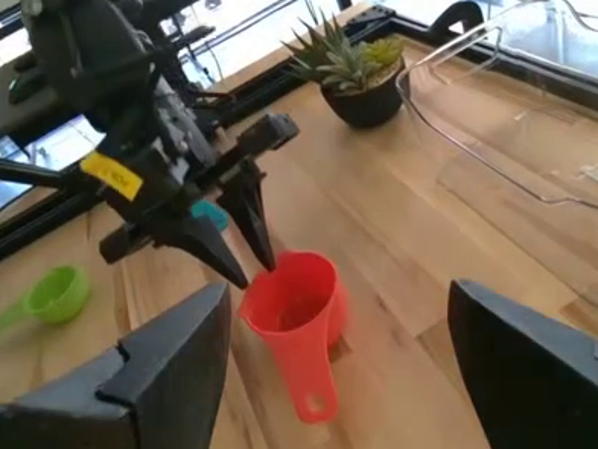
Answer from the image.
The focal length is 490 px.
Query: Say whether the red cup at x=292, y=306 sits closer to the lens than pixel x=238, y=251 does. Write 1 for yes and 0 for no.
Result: 1
